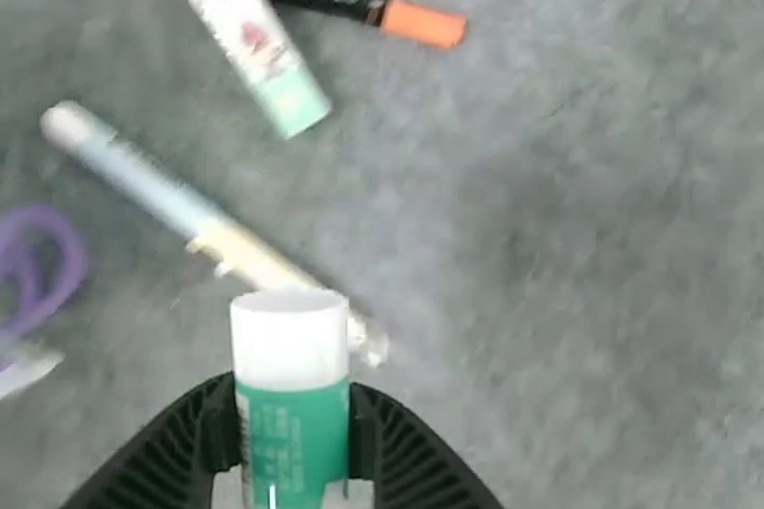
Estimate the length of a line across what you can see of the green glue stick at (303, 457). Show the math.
Actual size ≈ 2.0 cm
Edges: (242, 459), (347, 457)
Apparent size = √((347 − 242)² + (459 − 457)²) = 105 px
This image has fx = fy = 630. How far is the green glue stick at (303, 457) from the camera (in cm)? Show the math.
Distance = focal length × actual size / apparent size = 630 × 2.0 / 105 = 12.0 cm
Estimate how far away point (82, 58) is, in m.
0.213
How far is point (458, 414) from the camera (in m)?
0.252
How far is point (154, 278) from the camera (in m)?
0.236
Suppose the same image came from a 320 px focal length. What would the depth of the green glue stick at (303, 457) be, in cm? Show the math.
Distance = focal length × actual size / apparent size = 320 × 2.0 / 105 = 6.1 cm
